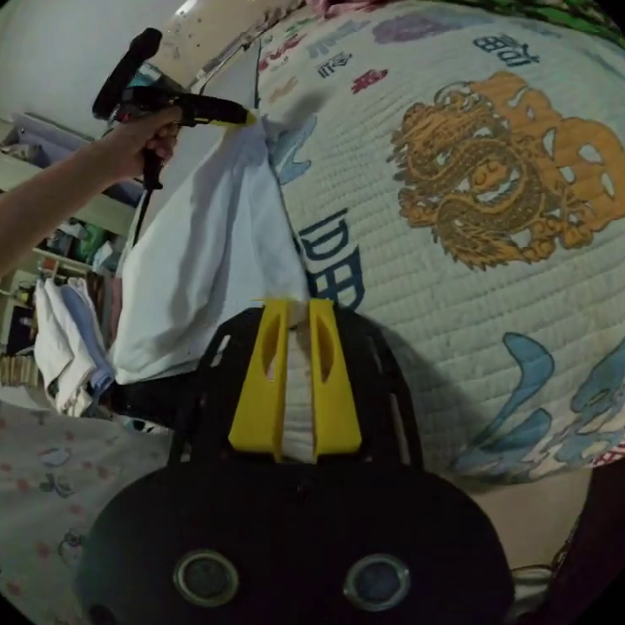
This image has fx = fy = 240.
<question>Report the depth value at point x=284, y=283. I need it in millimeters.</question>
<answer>About 207 mm from the camera.</answer>
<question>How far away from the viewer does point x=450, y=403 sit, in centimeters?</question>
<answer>12 cm, roughly.</answer>
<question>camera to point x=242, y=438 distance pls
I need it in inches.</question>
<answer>It's 2 in away.</answer>
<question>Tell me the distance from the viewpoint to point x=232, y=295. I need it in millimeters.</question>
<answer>Depth: 236 mm.</answer>
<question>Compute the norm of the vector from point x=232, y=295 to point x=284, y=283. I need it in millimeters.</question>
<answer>It comes to 66 mm.</answer>
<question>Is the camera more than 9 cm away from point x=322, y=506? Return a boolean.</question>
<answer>false</answer>
